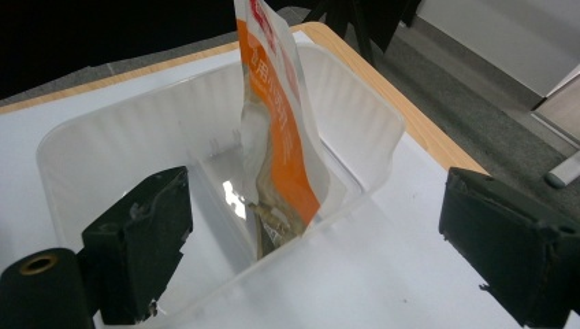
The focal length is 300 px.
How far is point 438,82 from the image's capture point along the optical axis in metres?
1.426

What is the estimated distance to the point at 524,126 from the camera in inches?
51.36

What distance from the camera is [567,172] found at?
111.6cm

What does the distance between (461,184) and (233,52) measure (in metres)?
0.389

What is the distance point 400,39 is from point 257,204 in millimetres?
1675

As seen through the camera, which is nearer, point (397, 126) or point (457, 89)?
point (397, 126)

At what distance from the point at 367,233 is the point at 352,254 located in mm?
25

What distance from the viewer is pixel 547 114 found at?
1.331 m

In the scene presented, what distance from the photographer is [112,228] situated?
0.061 metres

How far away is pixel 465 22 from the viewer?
56.49 inches

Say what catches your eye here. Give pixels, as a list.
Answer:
- clear plastic tub (89, 144)
- pouch (277, 129)

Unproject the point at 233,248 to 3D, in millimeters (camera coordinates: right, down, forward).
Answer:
(-47, 71, 253)

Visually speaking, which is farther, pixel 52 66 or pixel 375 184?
pixel 52 66

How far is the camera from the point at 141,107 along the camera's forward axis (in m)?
0.226

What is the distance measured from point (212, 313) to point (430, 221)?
0.690ft

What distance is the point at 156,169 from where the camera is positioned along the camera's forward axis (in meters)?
0.272

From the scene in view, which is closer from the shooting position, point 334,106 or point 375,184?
point 375,184

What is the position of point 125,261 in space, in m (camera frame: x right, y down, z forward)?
(-0.034, 0.020, 0.061)
